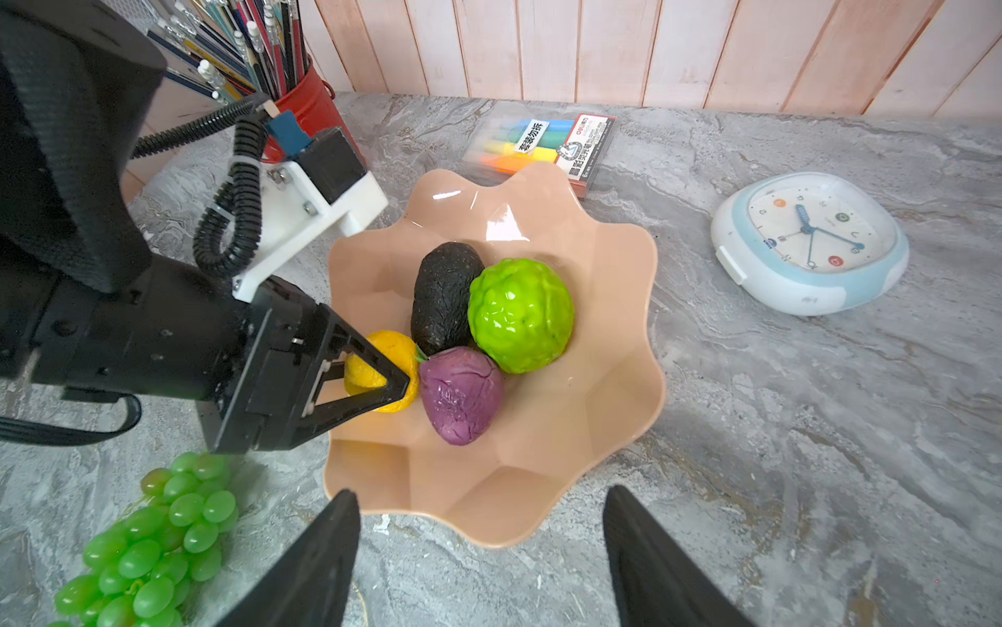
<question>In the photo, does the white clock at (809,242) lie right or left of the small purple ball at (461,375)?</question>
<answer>Right</answer>
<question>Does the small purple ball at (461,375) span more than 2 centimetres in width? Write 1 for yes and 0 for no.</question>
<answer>1</answer>
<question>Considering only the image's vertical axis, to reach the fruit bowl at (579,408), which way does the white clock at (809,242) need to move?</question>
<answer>Down</answer>
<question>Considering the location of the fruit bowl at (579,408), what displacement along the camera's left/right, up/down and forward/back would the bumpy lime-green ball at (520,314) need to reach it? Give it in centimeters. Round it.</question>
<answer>Right 4 centimetres, then down 6 centimetres, then forward 1 centimetre</answer>
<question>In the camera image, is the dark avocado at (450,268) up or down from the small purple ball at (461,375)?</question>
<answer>Up</answer>
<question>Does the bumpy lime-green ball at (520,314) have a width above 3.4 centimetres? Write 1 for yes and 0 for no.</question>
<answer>1</answer>
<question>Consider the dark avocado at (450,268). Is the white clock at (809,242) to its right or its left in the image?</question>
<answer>Right</answer>
